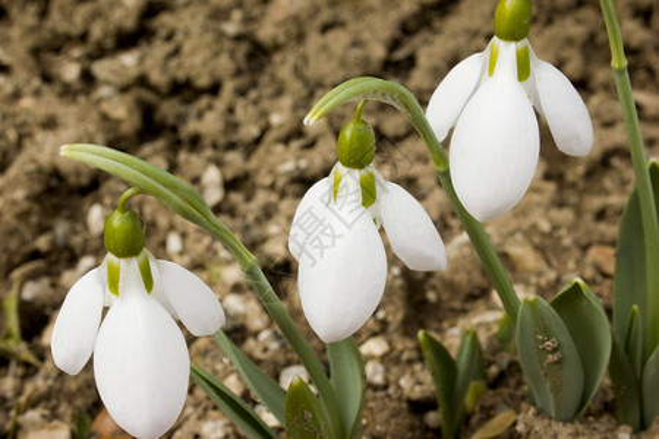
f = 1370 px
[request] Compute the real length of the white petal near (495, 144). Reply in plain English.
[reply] It measures roughly 2.2 cm.
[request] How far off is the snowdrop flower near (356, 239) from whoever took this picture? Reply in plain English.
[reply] I'd estimate 17.1 cm.
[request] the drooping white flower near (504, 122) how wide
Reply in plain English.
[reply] roughly 2.1 cm
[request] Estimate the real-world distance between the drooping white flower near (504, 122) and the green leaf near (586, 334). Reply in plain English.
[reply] About 5.6 cm.
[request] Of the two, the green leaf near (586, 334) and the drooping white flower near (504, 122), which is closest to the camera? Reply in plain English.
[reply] It looks like the drooping white flower is nearer.
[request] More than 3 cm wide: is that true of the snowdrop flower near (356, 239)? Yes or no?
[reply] no
